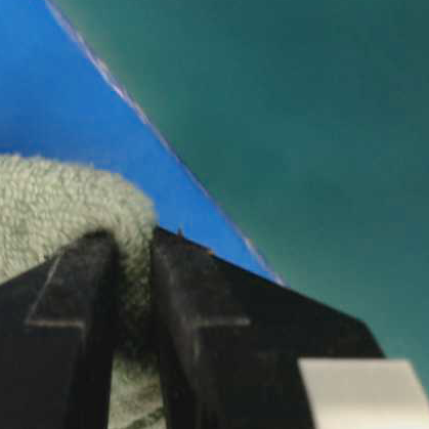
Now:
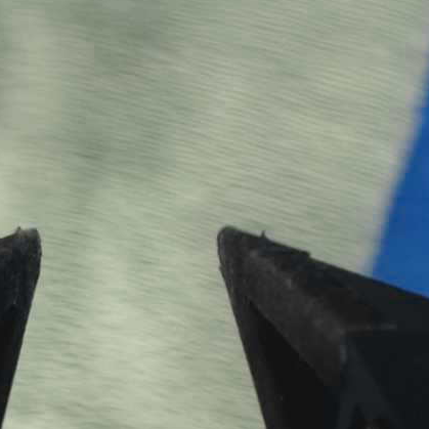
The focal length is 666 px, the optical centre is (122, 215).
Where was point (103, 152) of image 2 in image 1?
out of view
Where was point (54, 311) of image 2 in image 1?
out of view
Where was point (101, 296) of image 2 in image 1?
out of view
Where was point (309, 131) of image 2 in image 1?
out of view
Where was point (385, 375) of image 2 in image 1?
on the gripper
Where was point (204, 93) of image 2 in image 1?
out of view
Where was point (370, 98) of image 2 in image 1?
out of view
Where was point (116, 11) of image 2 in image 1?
out of view
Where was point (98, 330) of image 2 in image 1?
out of view
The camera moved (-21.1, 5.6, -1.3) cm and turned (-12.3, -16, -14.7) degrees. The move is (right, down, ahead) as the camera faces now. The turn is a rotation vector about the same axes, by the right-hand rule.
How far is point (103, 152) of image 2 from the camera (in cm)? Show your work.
Same point in image 1: out of view, so can't triangulate
Depth ≈ 24.3 cm
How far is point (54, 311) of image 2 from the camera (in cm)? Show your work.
Same point in image 1: out of view, so can't triangulate
Depth ≈ 25.1 cm
